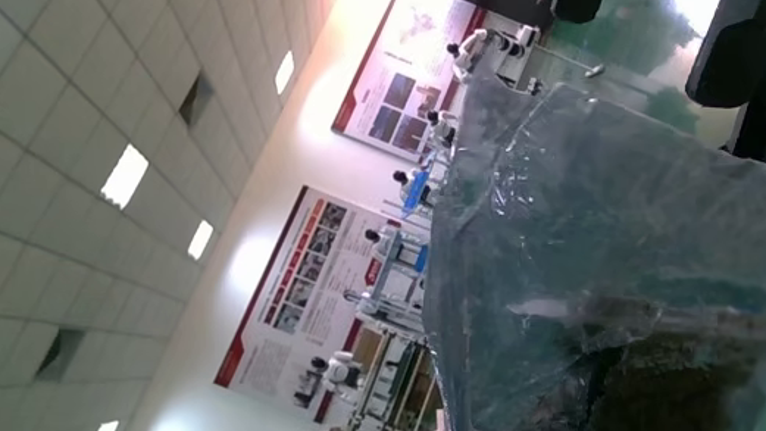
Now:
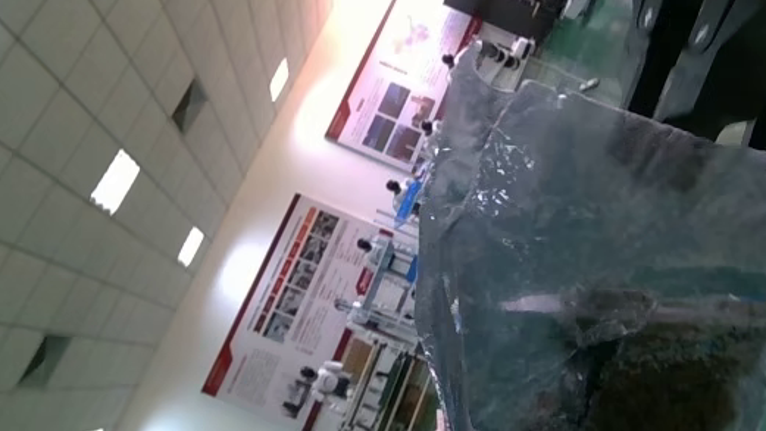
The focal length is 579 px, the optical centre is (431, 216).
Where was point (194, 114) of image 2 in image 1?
[201, 107]
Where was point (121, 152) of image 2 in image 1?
[129, 147]
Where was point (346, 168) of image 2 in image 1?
[352, 159]
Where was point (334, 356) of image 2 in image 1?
[344, 346]
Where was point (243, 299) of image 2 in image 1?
[253, 291]
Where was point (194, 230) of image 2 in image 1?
[203, 223]
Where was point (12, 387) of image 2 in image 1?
[29, 380]
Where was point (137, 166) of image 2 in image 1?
[146, 161]
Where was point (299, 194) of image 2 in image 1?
[306, 186]
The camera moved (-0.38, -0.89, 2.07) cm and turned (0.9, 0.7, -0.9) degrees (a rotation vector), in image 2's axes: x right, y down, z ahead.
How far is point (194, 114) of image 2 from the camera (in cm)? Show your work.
In image 1: (201, 107)
Lens distortion: small
With the camera's turn undone = (201, 107) rotated by (-0.9, -0.7, 0.9) degrees = (195, 112)
Parallax in y = 112 - 114 = -2 px, too small to triangulate
Depth by eye ~ 630.0 cm
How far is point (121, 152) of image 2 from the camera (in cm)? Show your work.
In image 1: (129, 147)
Lens distortion: small
With the camera's turn undone = (129, 147) rotated by (-0.9, -0.7, 0.9) degrees = (122, 151)
Parallax in x = 122 - 121 = 1 px, too small to triangulate
Depth by eye ~ 521.0 cm
